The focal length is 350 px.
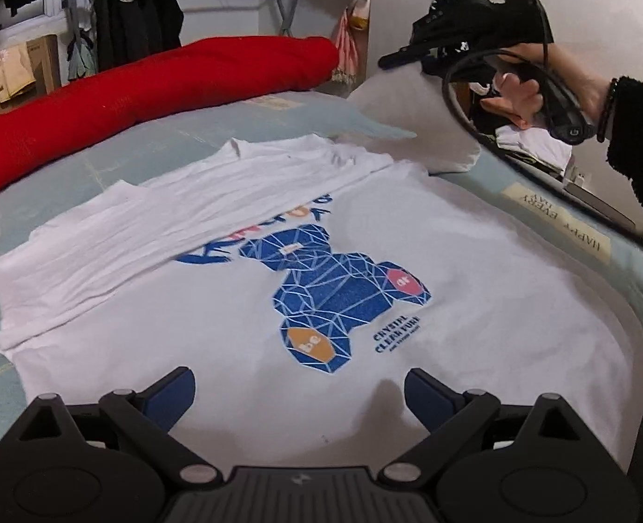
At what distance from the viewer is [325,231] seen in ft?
0.858

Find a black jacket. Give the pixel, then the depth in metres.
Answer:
[132, 17], 0.943 metres

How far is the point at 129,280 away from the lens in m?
0.204

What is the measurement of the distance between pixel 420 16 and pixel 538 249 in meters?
1.556

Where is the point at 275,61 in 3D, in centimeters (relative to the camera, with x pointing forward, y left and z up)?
(70.3, 9.8, 46.2)

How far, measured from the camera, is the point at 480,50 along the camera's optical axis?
0.803 ft

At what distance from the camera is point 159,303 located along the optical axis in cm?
19.3

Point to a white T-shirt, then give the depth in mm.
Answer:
[192, 273], 215 mm

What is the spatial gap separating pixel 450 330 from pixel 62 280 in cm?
25.5

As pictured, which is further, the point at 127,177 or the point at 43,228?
the point at 127,177

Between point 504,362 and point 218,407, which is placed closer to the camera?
point 218,407

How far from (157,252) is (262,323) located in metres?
0.101

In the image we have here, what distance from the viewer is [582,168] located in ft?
3.480

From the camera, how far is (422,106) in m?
0.331

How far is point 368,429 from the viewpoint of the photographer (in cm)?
14.1

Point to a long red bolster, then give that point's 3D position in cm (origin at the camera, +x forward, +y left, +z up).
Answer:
[117,100], at (48.6, 34.9, 29.1)

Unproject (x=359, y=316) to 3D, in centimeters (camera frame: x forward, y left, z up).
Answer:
(19.4, -2.2, -3.1)

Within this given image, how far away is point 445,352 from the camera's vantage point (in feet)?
0.583

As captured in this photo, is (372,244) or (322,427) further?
(372,244)

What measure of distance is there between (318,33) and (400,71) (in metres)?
1.980
